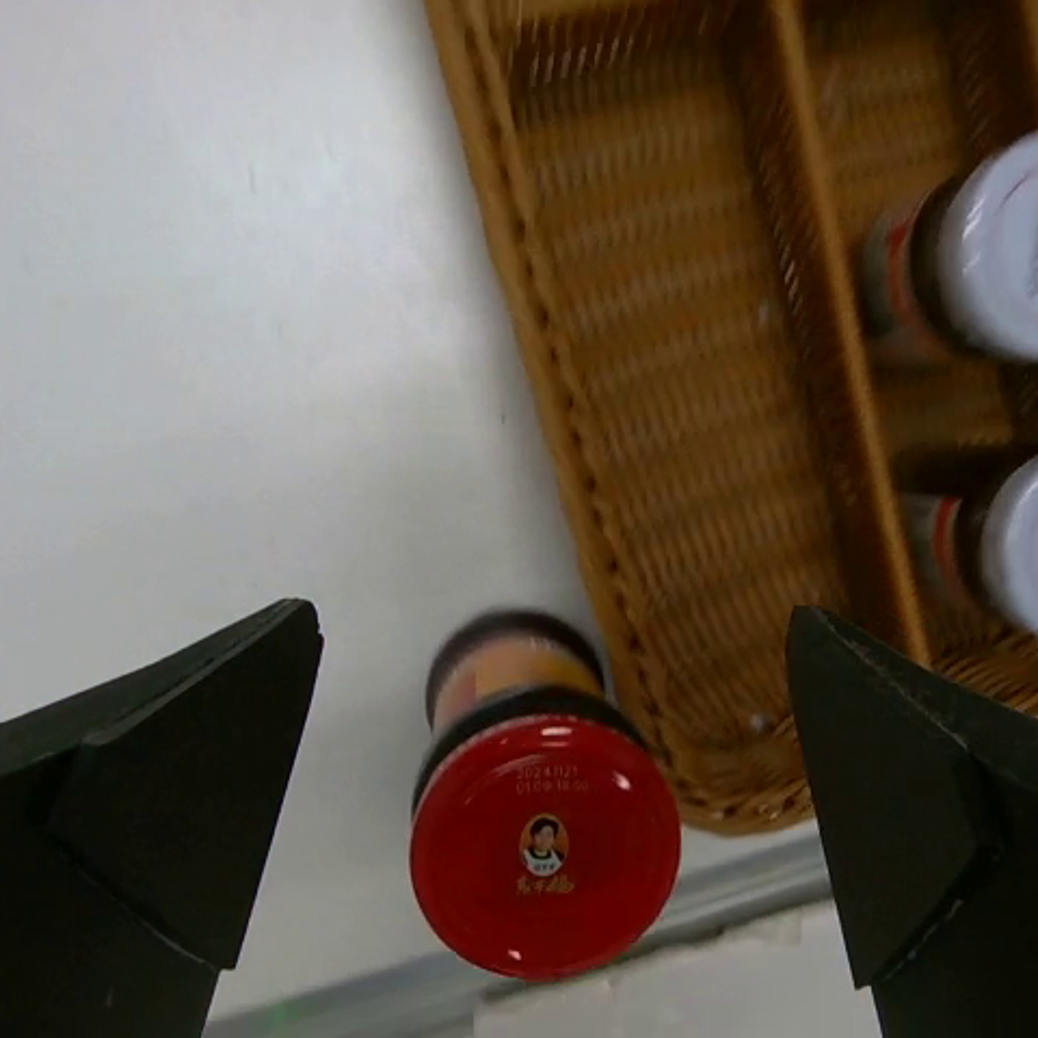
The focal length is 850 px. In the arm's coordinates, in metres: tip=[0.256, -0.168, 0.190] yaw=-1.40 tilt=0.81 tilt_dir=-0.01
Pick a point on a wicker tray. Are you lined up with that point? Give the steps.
Wicker tray: pixel (684, 163)
Spot straight below the gripper: (484, 529)
Gap right in the picture ≈ 0.073 m
Gap up in the picture ≈ 0.136 m
Picture right, in the arm's axes = (cos(yaw), sin(yaw)) = (cos(-1.40), sin(-1.40)) = (0.170, -0.985)
Picture up, in the arm's axes = (-sin(yaw), cos(yaw)) = (0.985, 0.170)
Move = gap right × picture right + gap up × picture up = 0.073 × (0.170, -0.985) + 0.136 × (0.985, 0.170) = (0.146, -0.049) m
Target = tip + move = (0.256, -0.168) + (0.146, -0.049) = (0.402, -0.217) m
Distance to move = √(0.146² + (-0.049)²) = 0.154 m
Lined up (within 0.02 m)? 0.154 ≥ 0.02, so no
